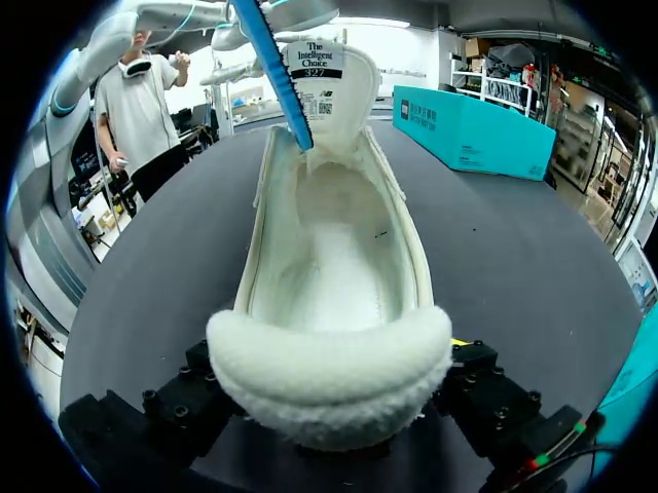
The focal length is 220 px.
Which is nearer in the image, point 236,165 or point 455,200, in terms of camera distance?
point 455,200

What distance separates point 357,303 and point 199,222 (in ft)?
0.807

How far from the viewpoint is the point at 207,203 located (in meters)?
0.285

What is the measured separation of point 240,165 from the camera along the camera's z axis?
393 mm

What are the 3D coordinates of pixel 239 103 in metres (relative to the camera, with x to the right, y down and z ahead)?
(-1.988, -2.868, 3.039)

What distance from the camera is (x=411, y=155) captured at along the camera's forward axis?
1.224ft

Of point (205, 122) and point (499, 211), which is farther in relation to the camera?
point (205, 122)

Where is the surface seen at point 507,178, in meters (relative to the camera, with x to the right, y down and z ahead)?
(0.329, -0.150, 0.322)

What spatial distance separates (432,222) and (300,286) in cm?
15.7

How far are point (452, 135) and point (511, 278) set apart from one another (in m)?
0.267

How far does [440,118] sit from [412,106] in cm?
13.8

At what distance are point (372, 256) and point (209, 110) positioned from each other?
7.300 feet

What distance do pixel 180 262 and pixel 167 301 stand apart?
0.055 meters

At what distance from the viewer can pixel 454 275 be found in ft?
0.554

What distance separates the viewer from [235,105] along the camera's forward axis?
9.957 ft

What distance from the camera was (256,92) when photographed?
117.25 inches

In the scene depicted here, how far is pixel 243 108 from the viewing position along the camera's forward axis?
9.801 ft

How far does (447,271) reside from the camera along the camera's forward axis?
17.2 centimetres

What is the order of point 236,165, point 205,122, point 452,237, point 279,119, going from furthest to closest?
1. point 205,122
2. point 279,119
3. point 236,165
4. point 452,237

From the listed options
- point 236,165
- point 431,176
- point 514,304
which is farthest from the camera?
point 236,165

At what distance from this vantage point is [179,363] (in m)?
0.116

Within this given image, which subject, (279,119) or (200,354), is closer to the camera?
(200,354)

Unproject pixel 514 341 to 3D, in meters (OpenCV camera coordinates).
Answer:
(0.132, 0.068, 0.117)
